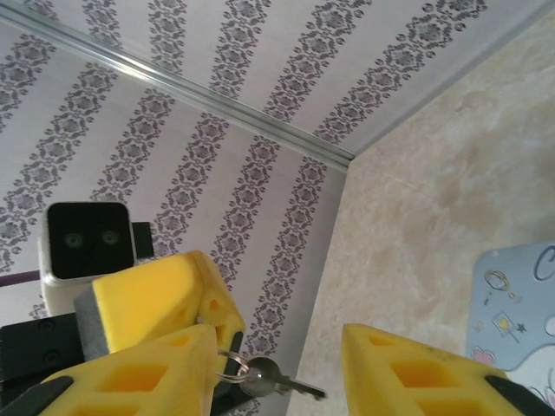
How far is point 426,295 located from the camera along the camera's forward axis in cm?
41.0

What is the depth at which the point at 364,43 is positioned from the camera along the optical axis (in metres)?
0.56

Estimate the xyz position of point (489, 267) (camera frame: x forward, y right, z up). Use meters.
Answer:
(0.248, 0.155, -0.041)

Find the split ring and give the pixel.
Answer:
(232, 368)

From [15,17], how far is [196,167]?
487 millimetres

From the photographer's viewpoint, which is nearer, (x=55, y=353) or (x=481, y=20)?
(x=55, y=353)

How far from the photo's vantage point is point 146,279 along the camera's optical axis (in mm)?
116

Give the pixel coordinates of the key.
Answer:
(279,380)

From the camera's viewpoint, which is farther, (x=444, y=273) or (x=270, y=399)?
(x=270, y=399)

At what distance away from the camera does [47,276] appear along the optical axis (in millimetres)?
170

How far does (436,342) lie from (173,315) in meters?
0.35

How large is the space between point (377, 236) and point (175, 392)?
0.55m

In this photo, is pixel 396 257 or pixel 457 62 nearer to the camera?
pixel 396 257

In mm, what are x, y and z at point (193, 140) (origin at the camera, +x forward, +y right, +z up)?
(788, -194, 164)

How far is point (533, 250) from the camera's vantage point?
0.22m

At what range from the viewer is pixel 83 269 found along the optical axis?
17.6 centimetres

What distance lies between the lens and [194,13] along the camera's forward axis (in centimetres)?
60.3

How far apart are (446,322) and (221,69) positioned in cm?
62.7

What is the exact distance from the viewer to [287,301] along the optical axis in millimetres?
765
